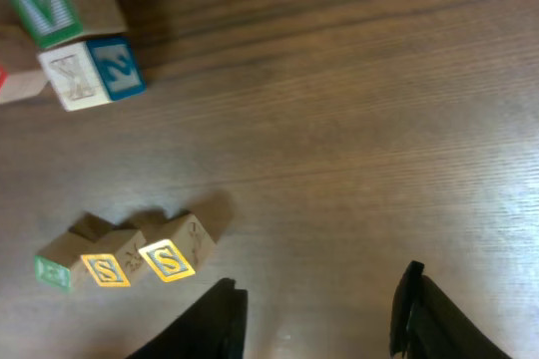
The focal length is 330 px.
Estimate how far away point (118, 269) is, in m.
0.229
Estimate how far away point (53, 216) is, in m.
0.266
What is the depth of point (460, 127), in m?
0.169
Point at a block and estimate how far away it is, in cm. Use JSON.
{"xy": [92, 71], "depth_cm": 16.5}
